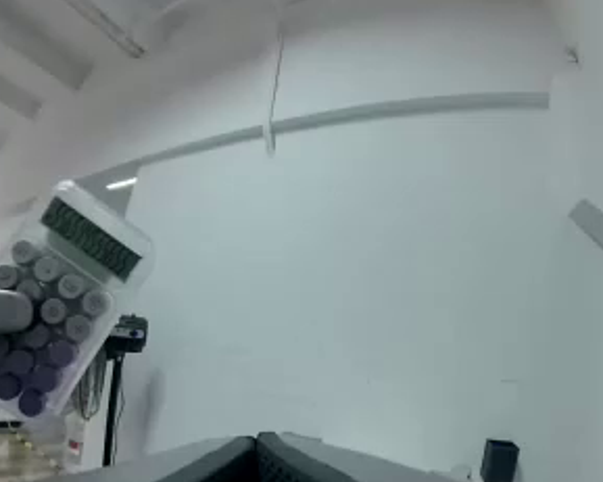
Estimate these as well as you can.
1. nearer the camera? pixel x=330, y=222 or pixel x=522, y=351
pixel x=522, y=351
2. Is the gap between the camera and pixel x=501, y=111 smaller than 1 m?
no
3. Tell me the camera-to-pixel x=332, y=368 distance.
roughly 1.19 m
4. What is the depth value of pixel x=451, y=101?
roughly 1.37 m
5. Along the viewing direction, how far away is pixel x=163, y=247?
roughly 1.78 m
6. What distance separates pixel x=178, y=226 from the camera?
roughly 1.79 m
